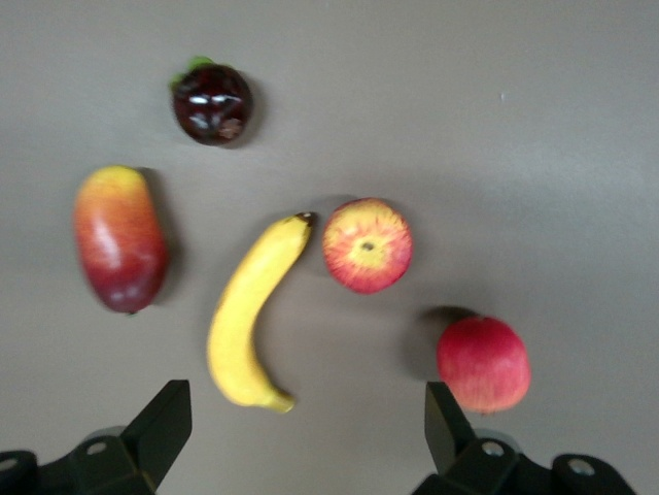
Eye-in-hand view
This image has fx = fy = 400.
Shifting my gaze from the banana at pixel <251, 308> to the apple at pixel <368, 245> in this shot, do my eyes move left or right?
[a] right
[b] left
a
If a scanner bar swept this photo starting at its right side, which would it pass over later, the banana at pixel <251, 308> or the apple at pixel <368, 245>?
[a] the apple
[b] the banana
b
